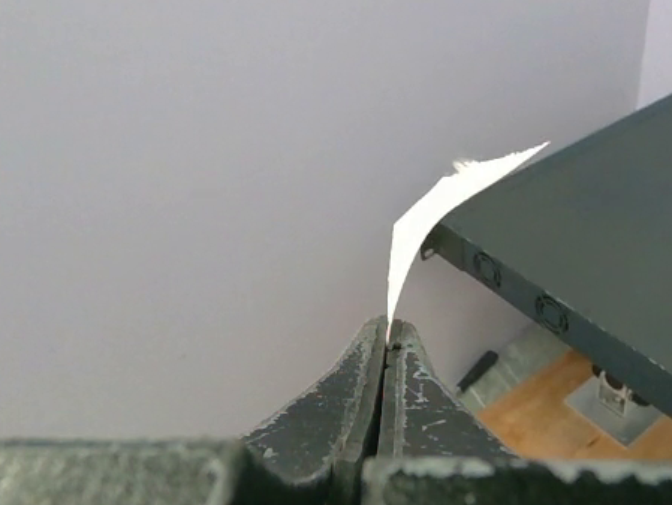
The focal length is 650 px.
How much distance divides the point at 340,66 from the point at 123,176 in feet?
0.66

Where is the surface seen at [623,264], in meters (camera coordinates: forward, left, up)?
(0.527, -0.246, -0.010)

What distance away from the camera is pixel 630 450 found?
0.72 meters

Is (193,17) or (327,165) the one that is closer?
(193,17)

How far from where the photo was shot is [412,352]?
11.8cm

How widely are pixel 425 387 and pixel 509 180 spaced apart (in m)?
0.59

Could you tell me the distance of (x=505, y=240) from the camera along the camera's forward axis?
57.8 centimetres

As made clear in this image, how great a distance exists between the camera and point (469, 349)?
86.1 centimetres

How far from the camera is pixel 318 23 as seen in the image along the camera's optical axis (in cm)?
52.6

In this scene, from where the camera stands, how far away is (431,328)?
792 mm

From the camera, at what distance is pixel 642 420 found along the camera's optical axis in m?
0.74

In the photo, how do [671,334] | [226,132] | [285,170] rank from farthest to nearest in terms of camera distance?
[285,170] > [226,132] > [671,334]

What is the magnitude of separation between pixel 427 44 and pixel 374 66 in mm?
65

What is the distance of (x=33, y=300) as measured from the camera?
1.580 feet

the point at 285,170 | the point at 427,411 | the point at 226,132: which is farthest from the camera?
the point at 285,170

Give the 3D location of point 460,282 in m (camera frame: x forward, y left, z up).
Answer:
(0.789, -0.156, -0.037)

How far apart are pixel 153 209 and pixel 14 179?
3.81 inches

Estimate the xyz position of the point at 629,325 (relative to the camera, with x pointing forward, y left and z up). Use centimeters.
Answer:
(47.0, -22.5, -5.6)

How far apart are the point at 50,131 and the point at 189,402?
0.27 metres

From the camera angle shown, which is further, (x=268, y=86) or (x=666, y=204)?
(x=666, y=204)

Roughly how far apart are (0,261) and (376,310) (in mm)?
374

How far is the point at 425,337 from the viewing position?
0.79 metres

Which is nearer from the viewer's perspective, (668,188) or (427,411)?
(427,411)
